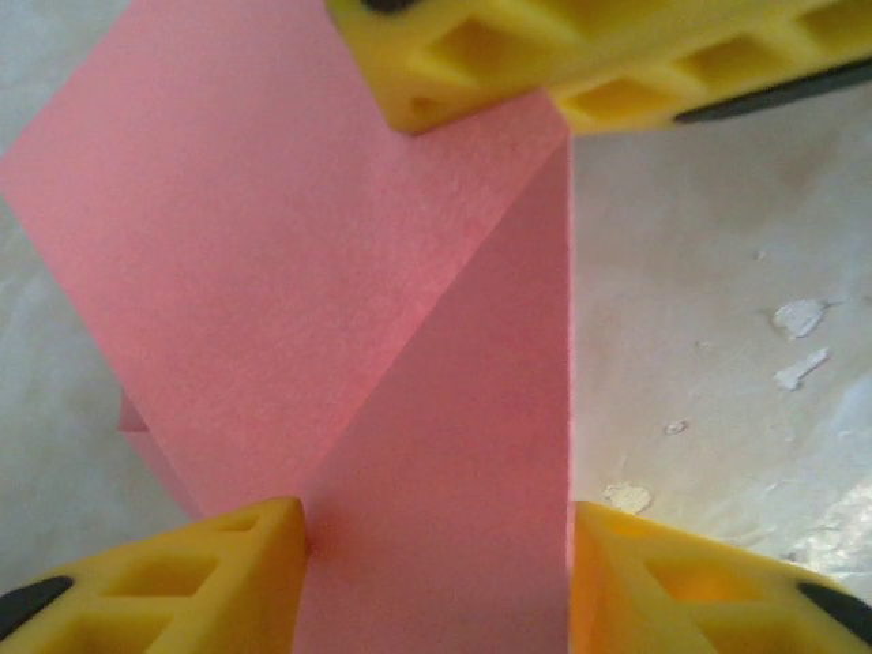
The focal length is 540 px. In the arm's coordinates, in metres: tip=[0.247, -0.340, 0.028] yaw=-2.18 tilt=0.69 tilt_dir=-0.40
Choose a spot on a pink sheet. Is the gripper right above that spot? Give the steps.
Pink sheet: at (262, 251)
Going straight down, the gripper lands at: (431, 527)
Offset right in the picture ≈ -0.030 m
Offset up in the picture ≈ 0.048 m
Picture right, in the arm's axes = (cos(yaw), sin(yaw)) = (cos(-2.18), sin(-2.18)) = (-0.572, -0.820)
Picture up, in the arm's axes = (-sin(yaw), cos(yaw)) = (0.820, -0.572)
Move = offset right × picture right + offset up × picture up = -0.030 × (-0.572, -0.820) + 0.048 × (0.820, -0.572) = (0.057, -0.003) m
New position = tip + move = (0.247, -0.340) + (0.057, -0.003) = (0.304, -0.343) m
Length of the move = √(0.057² + (-0.003)²) = 0.057 m
Lined up (within 0.02 m)? 0.057 ≥ 0.02, so no
